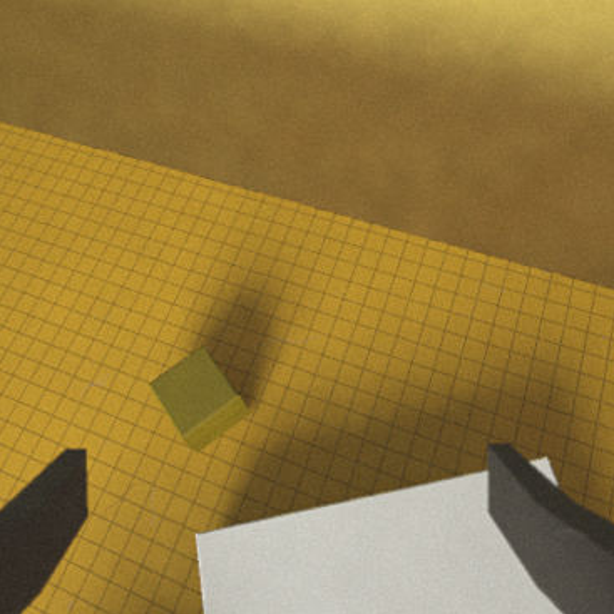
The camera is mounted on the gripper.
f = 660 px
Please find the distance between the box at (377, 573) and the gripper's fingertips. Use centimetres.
About 14.9 centimetres straight-line.

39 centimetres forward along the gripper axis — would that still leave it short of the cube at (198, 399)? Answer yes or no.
No.

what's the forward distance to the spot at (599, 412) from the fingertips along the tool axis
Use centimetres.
16.9 centimetres more.

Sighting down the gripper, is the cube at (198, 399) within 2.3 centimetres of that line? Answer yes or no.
No.

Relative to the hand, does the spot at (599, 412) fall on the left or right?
Easy: right.

